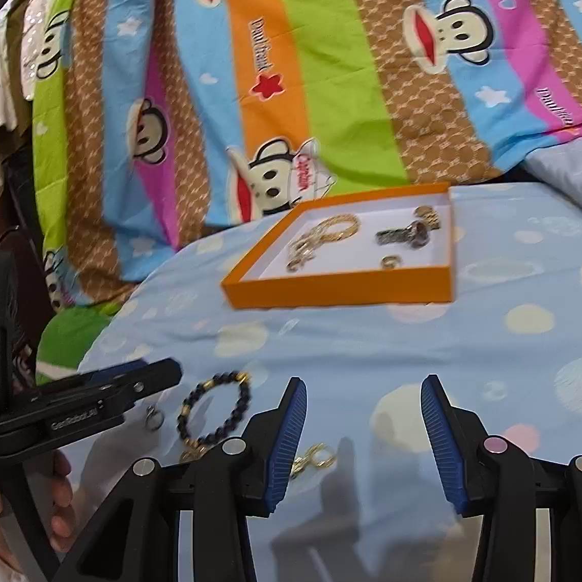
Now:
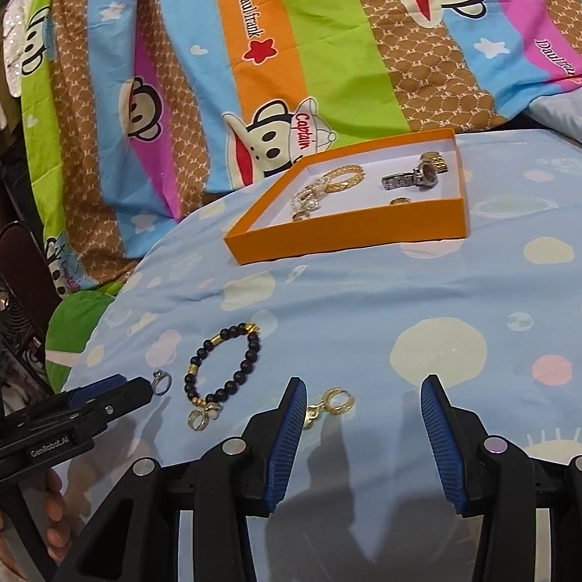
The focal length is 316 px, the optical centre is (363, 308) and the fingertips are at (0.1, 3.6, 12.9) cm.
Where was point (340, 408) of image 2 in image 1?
[323, 463]
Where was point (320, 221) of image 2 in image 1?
[313, 278]
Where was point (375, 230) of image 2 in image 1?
[366, 289]
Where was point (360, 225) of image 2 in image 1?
[352, 283]
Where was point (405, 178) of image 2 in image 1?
[398, 235]
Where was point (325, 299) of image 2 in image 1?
[314, 356]
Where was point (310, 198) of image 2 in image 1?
[305, 247]
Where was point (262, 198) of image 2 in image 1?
[259, 243]
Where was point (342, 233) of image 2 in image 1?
[334, 290]
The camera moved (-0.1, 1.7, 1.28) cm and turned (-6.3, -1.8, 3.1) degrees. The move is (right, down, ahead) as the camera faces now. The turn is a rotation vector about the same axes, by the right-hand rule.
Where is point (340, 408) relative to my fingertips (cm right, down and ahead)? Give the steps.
Match in image 1: (323, 463)
Lens distortion: too large to triangulate
Depth ≈ 14.5 cm
Right of the camera ≈ -1.1 cm
Down from the camera ≈ 4.8 cm
Offset = (right, down, depth) − fingertips = (-1.1, 4.8, 14.5) − (0.1, 3.6, 12.9) = (-1.2, 1.2, 1.6) cm
Between the fingers? maybe
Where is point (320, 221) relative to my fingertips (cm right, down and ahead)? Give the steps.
Match in image 1: (313, 278)
Lens distortion: too large to triangulate
Depth ≈ 22.6 cm
Right of the camera ≈ -3.2 cm
Down from the camera ≈ -6.5 cm
Offset = (right, down, depth) − fingertips = (-3.2, -6.5, 22.6) − (0.1, 3.6, 12.9) = (-3.3, -10.1, 9.7) cm
Between the fingers? no
